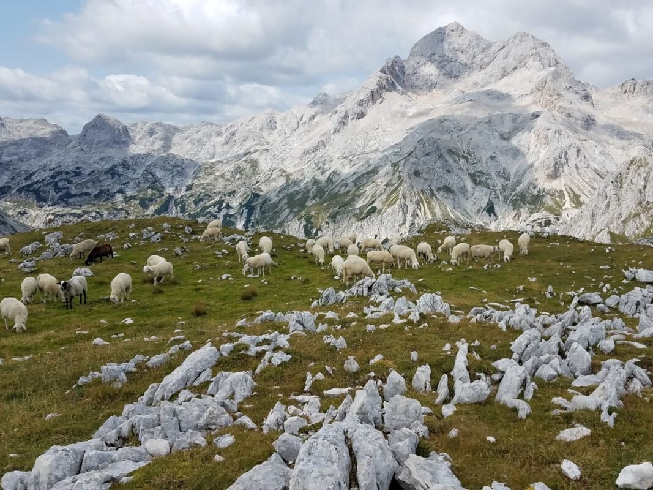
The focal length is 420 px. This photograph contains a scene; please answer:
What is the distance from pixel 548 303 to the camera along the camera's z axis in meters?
31.8

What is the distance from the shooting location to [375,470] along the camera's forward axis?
9.66 meters

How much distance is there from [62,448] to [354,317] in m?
16.2

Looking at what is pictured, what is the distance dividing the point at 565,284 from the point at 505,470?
112 feet

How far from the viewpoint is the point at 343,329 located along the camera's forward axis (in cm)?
2304

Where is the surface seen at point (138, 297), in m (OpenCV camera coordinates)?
(-16.72, 4.73, 39.97)

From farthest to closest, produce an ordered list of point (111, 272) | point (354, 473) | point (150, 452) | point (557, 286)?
point (111, 272), point (557, 286), point (150, 452), point (354, 473)

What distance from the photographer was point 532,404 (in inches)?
554

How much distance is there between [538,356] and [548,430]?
19.2 ft

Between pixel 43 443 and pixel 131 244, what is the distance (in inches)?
2151

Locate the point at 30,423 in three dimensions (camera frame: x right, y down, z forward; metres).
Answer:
(-9.81, 5.97, 15.19)

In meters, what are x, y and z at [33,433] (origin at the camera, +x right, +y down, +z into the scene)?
(-9.26, 6.01, 14.47)

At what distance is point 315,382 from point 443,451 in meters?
6.11

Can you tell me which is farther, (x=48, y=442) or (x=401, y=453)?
(x=48, y=442)

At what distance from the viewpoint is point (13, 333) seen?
30078mm

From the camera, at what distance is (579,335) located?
18.9 m

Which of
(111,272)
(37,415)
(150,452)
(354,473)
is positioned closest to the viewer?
(354,473)

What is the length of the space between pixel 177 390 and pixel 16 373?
8.63 m

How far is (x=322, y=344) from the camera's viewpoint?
2062cm

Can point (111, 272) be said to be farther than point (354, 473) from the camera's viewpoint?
Yes

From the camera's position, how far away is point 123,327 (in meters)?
29.7

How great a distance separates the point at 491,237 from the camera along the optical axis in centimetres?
6663
